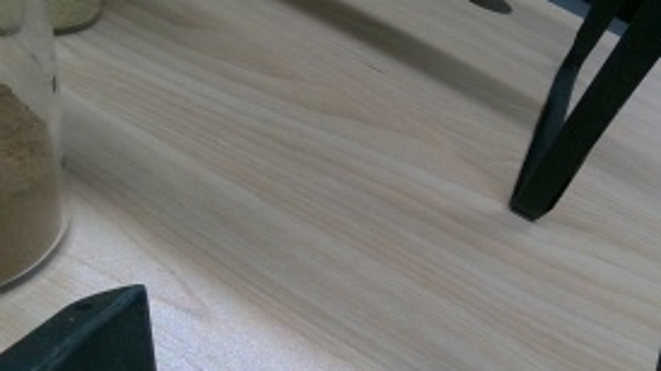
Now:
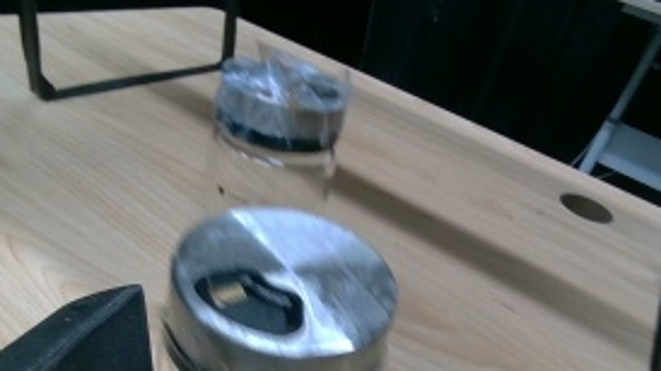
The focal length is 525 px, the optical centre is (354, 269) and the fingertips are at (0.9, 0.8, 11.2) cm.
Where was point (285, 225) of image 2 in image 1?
out of view
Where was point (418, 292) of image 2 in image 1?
[259, 42]
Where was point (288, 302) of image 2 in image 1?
out of view
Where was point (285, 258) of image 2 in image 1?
out of view
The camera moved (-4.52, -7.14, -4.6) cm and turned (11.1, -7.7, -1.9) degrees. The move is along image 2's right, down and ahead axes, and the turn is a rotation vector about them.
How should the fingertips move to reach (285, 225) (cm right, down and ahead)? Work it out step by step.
In image 1: out of view, so can't triangulate
Depth ≈ 13.8 cm
Right of the camera = (x - centre x) · depth / focal length = (285 - 354) · 13.8 / 525 = -1.8 cm
Down from the camera = (y - centre y) · depth / focal length = (225 - 269) · 13.8 / 525 = -1.2 cm
From the fingertips = (right, down, depth) - fingertips = (-1.8, -1.2, 13.8) - (0.9, 0.8, 11.2) = (-2.7, -2.0, 2.6) cm
Between the fingers? no
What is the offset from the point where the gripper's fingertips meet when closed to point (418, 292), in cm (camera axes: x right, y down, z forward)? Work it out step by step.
In image 1: (259, 42)
Lens distortion: small
Corrected for the turn = (259, 42) rotated by (-11.1, 7.7, 1.9) degrees = (340, 155)
Shift in y = 155 - 292 = -137 px
Pixels from centre = 155 - 269 = -114 px
Depth = (focal length · move down - pixels from centre · move ahead) / shift = (525 · (-7.14) - (-114) · (-4.6)) / (-137) = (-3748.5 - 524.4) / (-137) = -4272.9 / (-137) = 31.2 cm
Right of the camera = (x - centre x) · depth / focal length = (418 - 354) · 31.2 / 525 = 3.8 cm
Down from the camera = (y - centre y) · depth / focal length = (292 - 269) · 31.2 / 525 = 1.4 cm
From the fingertips = (right, down, depth) - fingertips = (3.8, 1.4, 31.2) - (0.9, 0.8, 11.2) = (2.9, 0.6, 20.0) cm
Between the fingers? no
